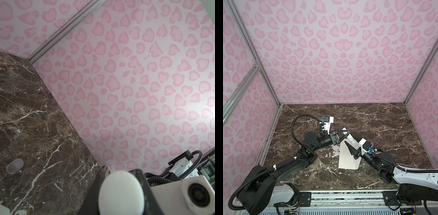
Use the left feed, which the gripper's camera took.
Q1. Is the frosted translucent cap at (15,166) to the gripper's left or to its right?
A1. left

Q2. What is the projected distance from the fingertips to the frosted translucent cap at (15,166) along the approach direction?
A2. 5.7 in

